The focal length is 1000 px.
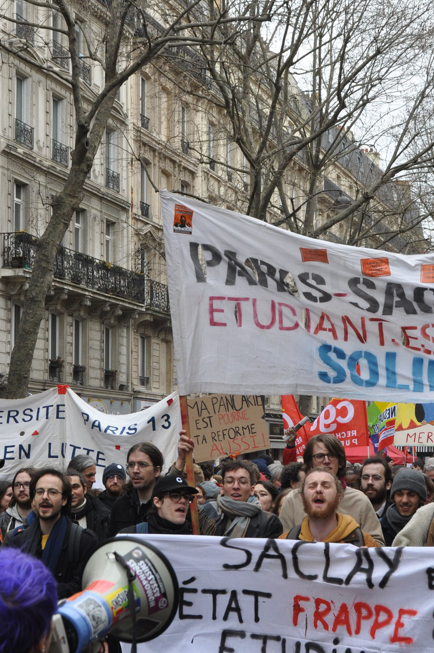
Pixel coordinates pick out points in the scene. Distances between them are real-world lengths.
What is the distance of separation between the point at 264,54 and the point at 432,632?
16.3 m

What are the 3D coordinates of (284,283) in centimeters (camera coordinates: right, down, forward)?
(39, -25, 573)

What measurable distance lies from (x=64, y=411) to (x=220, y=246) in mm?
5184

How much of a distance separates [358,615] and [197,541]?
822 mm

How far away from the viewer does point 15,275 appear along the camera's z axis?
25.0 meters

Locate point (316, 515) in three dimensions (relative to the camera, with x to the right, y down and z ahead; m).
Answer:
(0.47, 0.89, 4.72)

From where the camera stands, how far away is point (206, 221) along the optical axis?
576 cm

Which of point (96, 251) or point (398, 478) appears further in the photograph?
point (96, 251)

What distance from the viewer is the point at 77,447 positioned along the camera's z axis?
1040 centimetres

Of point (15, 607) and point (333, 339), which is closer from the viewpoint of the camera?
point (15, 607)

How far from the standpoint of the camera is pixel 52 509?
5264mm

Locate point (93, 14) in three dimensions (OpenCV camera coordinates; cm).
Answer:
(-340, -864, 2767)

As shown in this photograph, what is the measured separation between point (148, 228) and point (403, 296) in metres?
28.8

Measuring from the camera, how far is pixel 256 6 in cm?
1759

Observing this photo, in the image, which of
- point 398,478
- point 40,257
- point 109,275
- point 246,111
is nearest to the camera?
point 398,478

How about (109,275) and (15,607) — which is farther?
(109,275)

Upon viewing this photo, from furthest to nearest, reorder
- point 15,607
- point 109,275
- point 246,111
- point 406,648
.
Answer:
point 109,275
point 246,111
point 406,648
point 15,607

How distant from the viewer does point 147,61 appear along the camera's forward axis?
1404cm

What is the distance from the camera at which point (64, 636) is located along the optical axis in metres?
2.17

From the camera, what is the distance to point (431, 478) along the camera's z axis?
9936 millimetres

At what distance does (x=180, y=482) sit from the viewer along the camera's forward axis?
5.13m

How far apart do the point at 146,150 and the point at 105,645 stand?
32.0 m

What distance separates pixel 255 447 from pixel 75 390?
22095mm
